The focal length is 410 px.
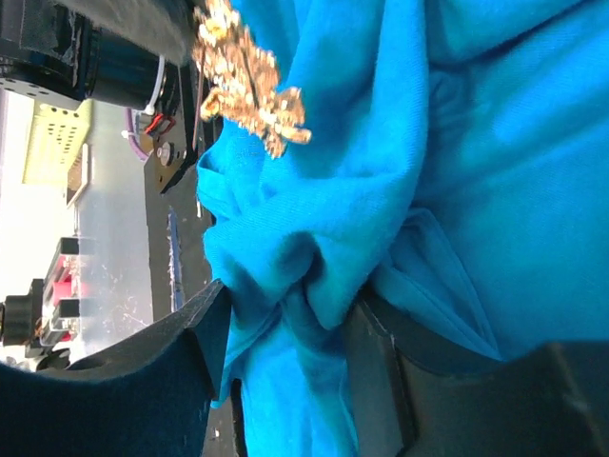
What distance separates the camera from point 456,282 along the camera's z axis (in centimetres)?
12.0

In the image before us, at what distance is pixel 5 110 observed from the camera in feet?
6.501

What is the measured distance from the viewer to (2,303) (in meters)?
0.845

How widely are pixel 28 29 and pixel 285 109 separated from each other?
26.6 cm

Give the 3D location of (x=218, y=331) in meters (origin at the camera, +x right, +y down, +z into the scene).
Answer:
(-0.026, 0.031, 0.123)

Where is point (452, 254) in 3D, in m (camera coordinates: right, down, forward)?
(0.043, 0.008, 0.123)

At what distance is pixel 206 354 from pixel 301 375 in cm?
8.6

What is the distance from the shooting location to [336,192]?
0.101m

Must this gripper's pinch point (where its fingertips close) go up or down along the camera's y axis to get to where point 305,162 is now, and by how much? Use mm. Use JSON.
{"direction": "up", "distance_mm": 39}

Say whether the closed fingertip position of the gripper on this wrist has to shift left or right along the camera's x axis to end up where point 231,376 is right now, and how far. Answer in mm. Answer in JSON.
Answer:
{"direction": "left", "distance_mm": 28}

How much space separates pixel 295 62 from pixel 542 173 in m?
0.077

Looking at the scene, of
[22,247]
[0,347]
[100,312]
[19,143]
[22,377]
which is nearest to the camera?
[22,377]

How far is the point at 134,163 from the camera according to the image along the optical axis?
0.436 meters

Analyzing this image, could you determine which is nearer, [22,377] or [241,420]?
[22,377]

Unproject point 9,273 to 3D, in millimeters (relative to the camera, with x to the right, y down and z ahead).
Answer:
(-1098, 168, 1485)

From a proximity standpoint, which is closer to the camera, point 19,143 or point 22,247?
point 22,247

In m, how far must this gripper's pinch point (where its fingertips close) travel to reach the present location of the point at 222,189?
0.107

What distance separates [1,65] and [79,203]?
49.8cm

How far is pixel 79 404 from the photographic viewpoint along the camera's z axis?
0.149 ft

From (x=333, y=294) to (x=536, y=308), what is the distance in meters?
0.053

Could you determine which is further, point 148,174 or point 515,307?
point 148,174

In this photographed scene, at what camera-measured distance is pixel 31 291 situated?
2.850 feet

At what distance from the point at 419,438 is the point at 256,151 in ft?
0.413

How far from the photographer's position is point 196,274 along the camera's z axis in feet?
0.958

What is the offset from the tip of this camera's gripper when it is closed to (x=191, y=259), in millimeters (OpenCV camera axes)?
(-71, 4, 153)

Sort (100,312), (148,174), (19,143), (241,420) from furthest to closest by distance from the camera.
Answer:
(19,143), (100,312), (148,174), (241,420)

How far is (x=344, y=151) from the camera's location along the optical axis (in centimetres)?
12.6
